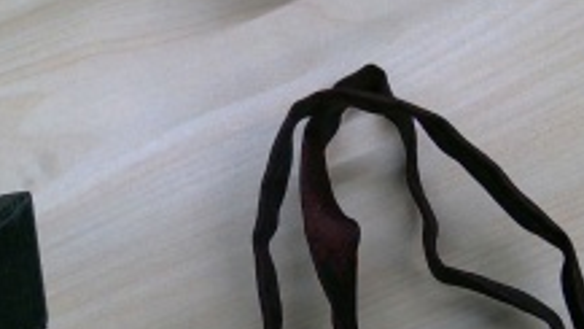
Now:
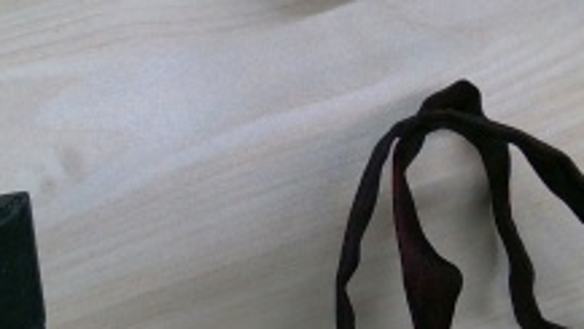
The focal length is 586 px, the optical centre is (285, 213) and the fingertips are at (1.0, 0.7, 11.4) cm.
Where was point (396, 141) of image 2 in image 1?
[306, 120]
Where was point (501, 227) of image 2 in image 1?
[413, 191]
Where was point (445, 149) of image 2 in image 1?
[366, 128]
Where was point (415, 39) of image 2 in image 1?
[337, 34]
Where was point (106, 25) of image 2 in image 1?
[73, 46]
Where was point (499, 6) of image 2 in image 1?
out of view
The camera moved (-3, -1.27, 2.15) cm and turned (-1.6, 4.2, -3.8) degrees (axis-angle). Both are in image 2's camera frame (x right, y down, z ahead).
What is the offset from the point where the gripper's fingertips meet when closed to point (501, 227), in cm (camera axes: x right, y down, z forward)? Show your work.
Same point in image 1: (413, 191)
Lens distortion: small
Without the rotation = (413, 191) rotated by (1.6, -4.2, 3.8) degrees = (370, 182)
Disparity in x = 370 - 501 = -131 px
Pixels from centre = 370 - 285 = 85 px
Depth = (focal length × move right - pixels from centre × move ahead) / disparity = (586 × (-3) - 85 × 2.15) / (-131) = (-1758 - 182.75) / (-131) = -1940.75 / (-131) = 14.8 cm
Right of the camera = (x - centre x) × depth / focal length = (501 - 285) × 14.8 / 586 = 5.5 cm
Down from the camera = (y - centre y) × depth / focal length = (227 - 213) × 14.8 / 586 = 0.4 cm
From the fingertips = (right, down, depth) - fingertips = (5.5, 0.4, 14.8) - (1.0, 0.7, 11.4) = (4.5, -0.3, 3.4) cm
Between the fingers? no
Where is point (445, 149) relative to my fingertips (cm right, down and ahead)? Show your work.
Same point in image 1: (366, 128)
Lens distortion: small
Without the rotation = (366, 128) rotated by (1.6, -4.2, 3.8) degrees = (329, 116)
Disparity in x = 329 - 445 = -116 px
Pixels from centre = 329 - 285 = 44 px
Depth = (focal length × move right - pixels from centre × move ahead) / disparity = (586 × (-3) - 44 × 2.15) / (-116) = (-1758 - 94.6) / (-116) = -1852.6 / (-116) = 16.0 cm
Right of the camera = (x - centre x) × depth / focal length = (445 - 285) × 16.0 / 586 = 4.4 cm
Down from the camera = (y - centre y) × depth / focal length = (149 - 213) × 16.0 / 586 = -1.7 cm
From the fingertips = (right, down, depth) - fingertips = (4.4, -1.7, 16.0) - (1.0, 0.7, 11.4) = (3.4, -2.4, 4.6) cm
Between the fingers? no
